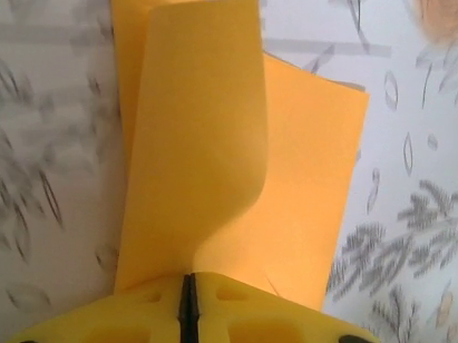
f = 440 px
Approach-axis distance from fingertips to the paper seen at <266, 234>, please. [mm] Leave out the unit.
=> 14
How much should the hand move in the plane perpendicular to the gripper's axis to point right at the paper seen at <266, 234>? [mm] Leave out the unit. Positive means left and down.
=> (-19, -4)
